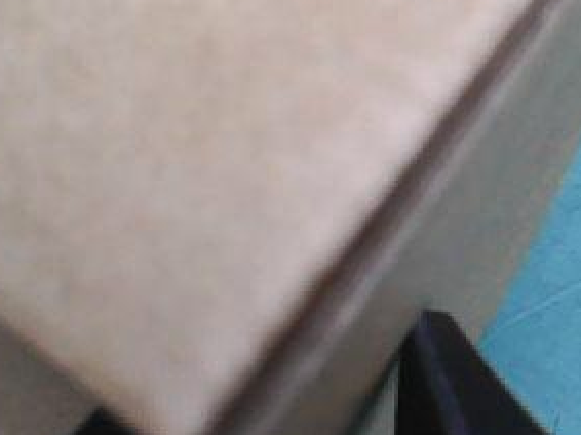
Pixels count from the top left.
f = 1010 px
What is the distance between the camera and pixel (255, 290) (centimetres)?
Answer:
7.4 centimeters
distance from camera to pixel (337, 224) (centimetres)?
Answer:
7.6 centimeters
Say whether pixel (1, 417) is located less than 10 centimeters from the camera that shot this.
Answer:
Nope
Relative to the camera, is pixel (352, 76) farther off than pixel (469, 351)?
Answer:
Nope
